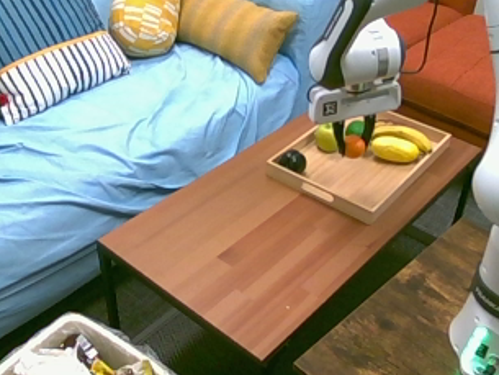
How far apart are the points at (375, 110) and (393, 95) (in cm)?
4.8
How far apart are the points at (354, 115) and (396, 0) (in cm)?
38.9
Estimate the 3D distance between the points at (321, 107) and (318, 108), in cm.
0.8
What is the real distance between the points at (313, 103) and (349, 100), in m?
0.077
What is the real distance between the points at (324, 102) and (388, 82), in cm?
13.7
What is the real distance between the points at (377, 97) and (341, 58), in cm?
26.1
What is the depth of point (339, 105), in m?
1.356
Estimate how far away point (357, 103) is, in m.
1.363
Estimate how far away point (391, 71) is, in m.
1.203
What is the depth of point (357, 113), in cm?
137.5
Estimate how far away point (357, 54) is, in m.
1.173
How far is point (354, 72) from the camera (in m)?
1.178
